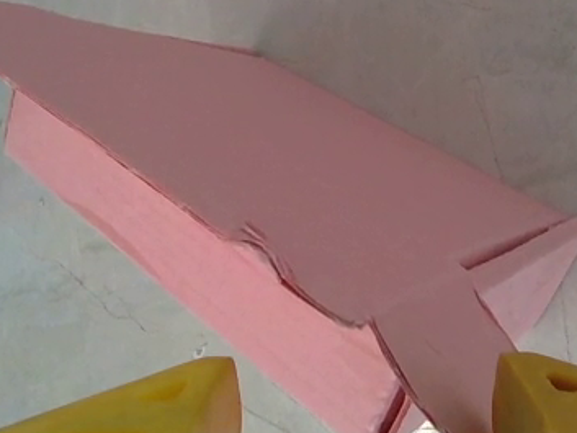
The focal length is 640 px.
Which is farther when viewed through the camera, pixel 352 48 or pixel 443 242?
pixel 352 48

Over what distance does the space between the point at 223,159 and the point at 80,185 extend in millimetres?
69

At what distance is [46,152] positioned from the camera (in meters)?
0.19

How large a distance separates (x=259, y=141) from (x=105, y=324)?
22.7 cm

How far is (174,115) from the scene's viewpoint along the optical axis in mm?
149

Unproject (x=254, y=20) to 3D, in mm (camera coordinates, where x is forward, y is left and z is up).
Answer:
(273, 15, 85)

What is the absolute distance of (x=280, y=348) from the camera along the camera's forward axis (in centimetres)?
14.3

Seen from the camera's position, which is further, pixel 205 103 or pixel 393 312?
pixel 205 103

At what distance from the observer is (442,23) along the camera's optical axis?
0.22 meters

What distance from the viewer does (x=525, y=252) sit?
5.96 inches

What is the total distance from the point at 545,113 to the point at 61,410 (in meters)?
0.17

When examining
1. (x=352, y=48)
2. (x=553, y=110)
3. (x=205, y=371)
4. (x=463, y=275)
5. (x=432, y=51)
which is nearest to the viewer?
(x=205, y=371)

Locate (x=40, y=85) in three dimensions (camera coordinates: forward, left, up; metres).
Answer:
(0.141, 0.053, 0.028)

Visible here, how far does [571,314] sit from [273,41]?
0.16 m

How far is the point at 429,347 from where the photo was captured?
9.6 cm

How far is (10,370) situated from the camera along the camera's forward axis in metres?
0.41

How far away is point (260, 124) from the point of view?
0.542 feet

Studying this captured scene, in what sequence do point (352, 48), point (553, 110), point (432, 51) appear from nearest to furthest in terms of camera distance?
point (553, 110) → point (432, 51) → point (352, 48)

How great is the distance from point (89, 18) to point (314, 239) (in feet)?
0.91

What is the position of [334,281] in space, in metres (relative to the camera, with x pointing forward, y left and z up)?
(0.096, -0.007, -0.009)

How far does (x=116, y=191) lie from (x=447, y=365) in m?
0.10

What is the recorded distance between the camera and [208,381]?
0.280 feet

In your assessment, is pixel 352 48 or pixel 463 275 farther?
pixel 352 48
